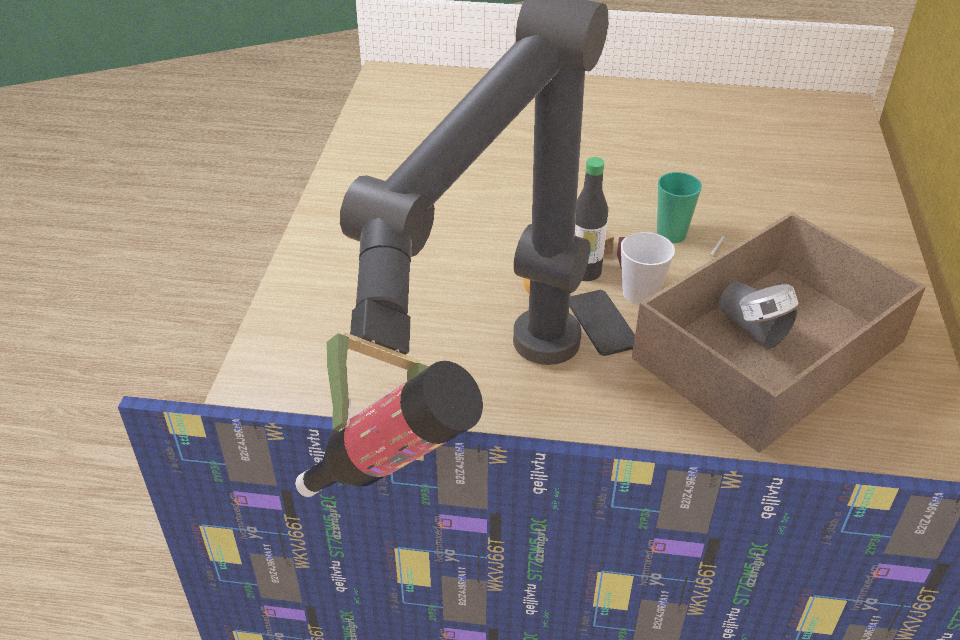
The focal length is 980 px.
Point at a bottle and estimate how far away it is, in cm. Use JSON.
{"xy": [398, 429], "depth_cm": 99.9}
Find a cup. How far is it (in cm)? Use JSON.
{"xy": [676, 204], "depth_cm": 175.3}
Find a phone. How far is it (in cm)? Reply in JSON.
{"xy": [602, 322], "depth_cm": 164.6}
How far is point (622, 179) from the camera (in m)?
1.98
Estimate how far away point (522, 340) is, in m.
1.57
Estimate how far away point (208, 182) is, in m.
3.26
